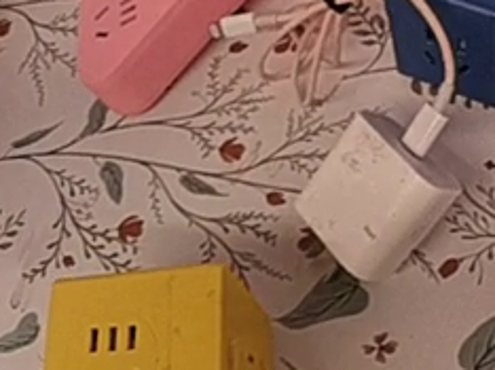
the plug @ (377, 197) width	5.8 cm
